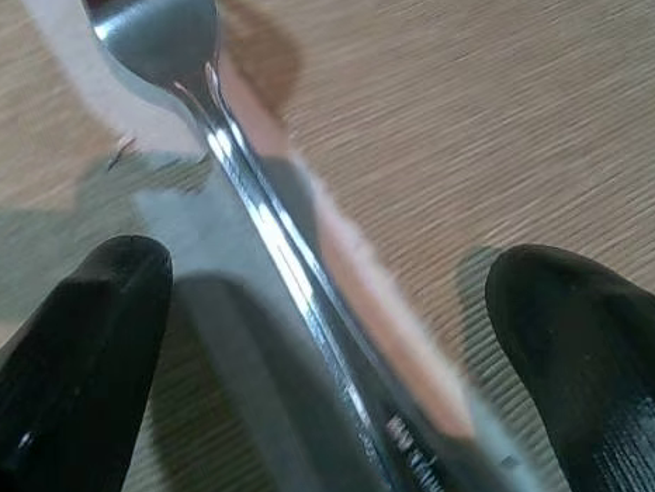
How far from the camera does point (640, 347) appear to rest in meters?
0.070

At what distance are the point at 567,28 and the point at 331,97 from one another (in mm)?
67

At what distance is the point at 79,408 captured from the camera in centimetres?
6.3

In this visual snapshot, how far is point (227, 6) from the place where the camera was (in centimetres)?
14.5

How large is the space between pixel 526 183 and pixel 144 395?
89mm

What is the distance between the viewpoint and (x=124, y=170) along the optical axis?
12.1 cm

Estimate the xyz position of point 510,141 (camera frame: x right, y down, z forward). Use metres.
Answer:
(0.041, -0.024, 0.131)

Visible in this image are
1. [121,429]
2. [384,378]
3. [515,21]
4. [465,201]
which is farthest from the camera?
[515,21]

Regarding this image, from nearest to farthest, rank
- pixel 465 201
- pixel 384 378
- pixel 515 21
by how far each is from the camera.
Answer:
pixel 384 378 → pixel 465 201 → pixel 515 21

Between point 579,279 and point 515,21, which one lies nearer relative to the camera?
point 579,279

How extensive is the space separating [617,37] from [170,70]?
11.4 centimetres

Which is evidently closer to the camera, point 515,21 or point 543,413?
point 543,413

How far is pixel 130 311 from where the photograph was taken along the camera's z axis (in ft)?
0.250

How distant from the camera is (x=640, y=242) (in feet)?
0.396

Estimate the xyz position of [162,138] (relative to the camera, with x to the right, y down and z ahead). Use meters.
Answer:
(-0.037, -0.024, 0.125)

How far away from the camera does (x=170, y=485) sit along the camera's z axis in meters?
0.095

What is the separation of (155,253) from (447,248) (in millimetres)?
58

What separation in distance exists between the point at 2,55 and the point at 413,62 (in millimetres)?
102

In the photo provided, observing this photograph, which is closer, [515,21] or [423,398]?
[423,398]

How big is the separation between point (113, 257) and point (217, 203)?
0.119 feet

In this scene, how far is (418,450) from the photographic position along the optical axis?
0.094 m

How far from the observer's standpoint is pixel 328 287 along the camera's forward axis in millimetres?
108

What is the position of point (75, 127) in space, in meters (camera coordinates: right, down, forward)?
(-0.057, -0.027, 0.126)
